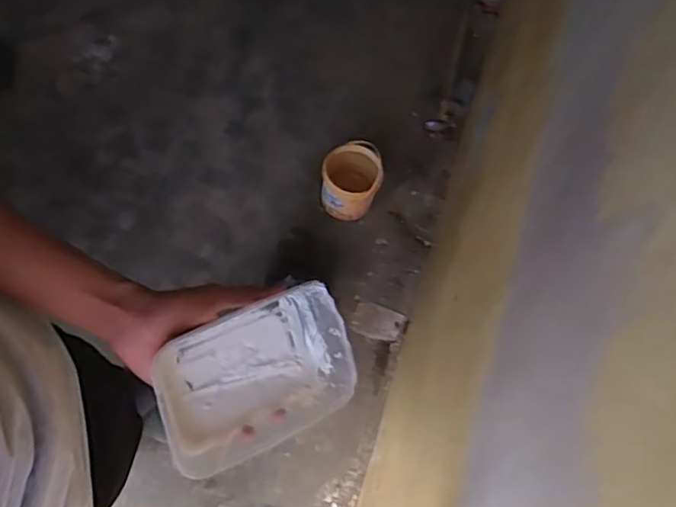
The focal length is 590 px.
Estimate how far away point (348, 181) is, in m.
1.55
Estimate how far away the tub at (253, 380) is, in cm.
51.9
